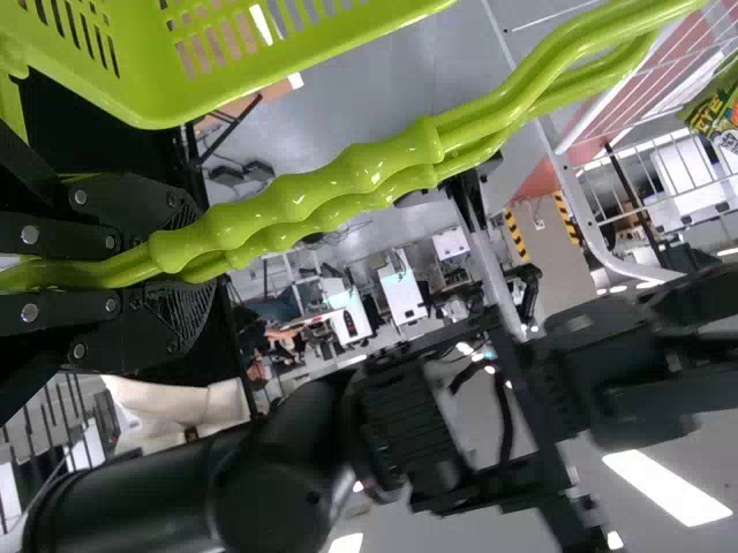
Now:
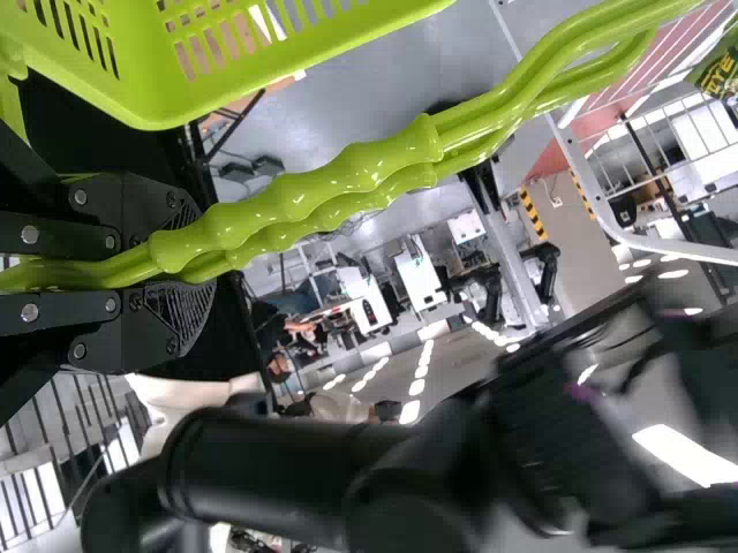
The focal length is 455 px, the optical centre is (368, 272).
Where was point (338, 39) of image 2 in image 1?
moved
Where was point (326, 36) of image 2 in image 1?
moved
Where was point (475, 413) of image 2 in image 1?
moved
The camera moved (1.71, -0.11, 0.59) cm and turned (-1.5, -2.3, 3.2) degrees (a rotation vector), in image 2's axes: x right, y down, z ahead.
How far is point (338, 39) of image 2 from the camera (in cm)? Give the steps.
In image 1: it moved, so can't triangulate
Depth by eye ≈ 31.9 cm
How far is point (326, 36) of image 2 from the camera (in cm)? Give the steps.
In image 1: it moved, so can't triangulate
Depth by eye ≈ 32.1 cm
